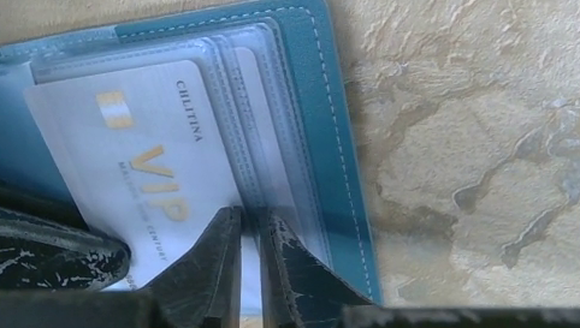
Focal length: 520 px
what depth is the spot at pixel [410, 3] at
Estimated at 12.3 cm.
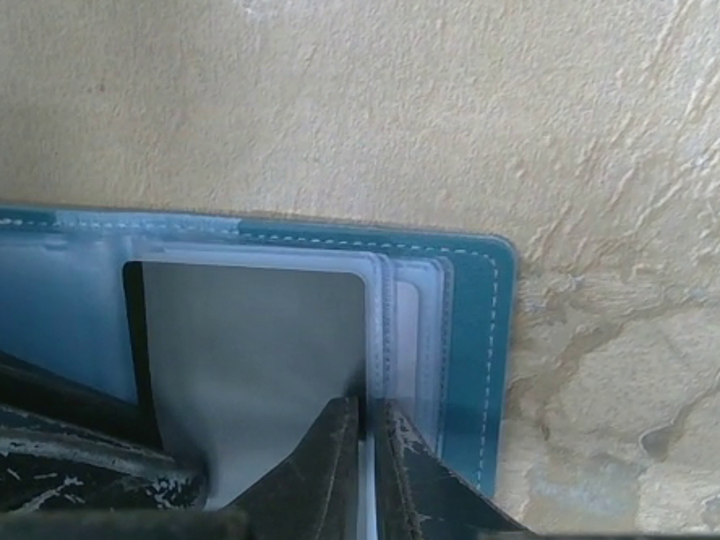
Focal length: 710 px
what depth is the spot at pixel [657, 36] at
Estimated at 12.1 cm.
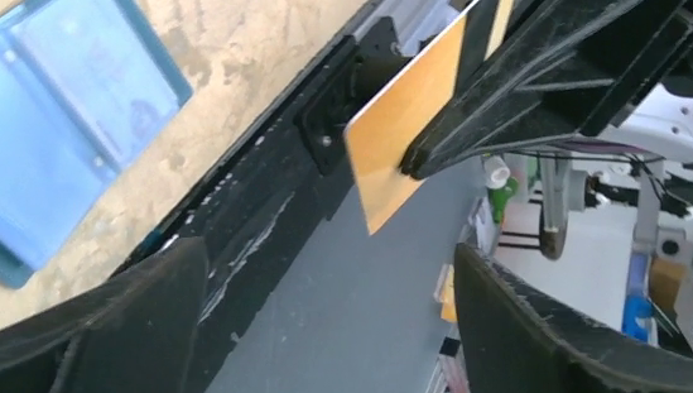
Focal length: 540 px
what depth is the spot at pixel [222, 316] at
Estimated at 41.2 cm.
